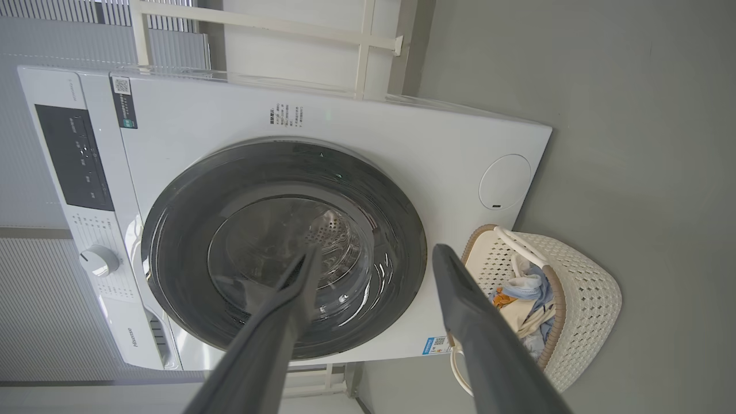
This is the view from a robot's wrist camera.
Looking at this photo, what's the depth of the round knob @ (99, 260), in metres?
0.443 meters
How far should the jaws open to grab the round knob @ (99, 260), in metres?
0.056 meters
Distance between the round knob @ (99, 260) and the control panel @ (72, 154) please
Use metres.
0.173 meters
